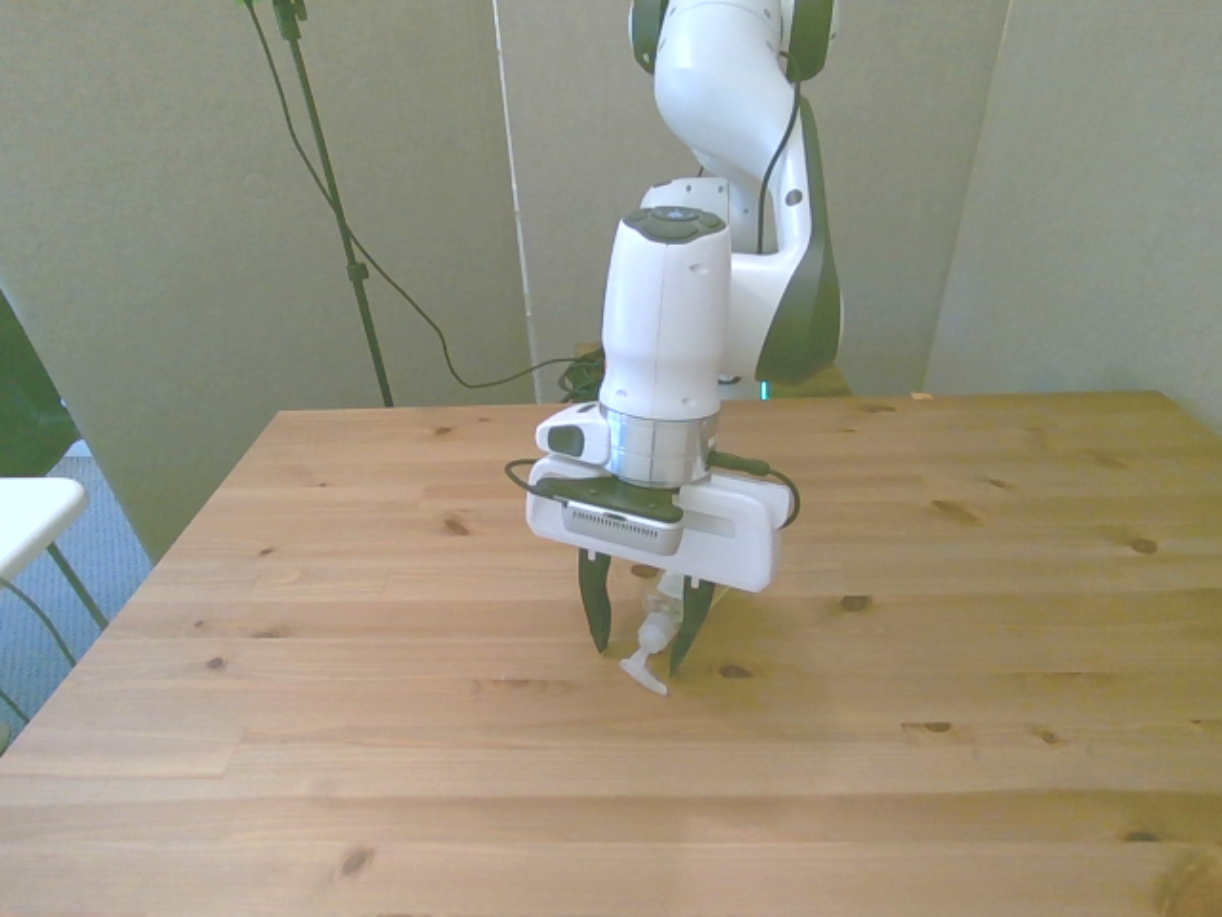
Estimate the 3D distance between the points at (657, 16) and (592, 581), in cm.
55.6
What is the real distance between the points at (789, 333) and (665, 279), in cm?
12.4
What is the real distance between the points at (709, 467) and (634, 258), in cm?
15.7
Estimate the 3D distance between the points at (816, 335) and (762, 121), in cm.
19.5
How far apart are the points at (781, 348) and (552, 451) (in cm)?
18.5
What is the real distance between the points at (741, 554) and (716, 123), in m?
0.363
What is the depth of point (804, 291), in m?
0.542
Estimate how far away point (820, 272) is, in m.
0.548
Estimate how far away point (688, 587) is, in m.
0.569
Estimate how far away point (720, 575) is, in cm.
54.6
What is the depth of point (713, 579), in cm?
55.8
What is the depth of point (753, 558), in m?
0.530
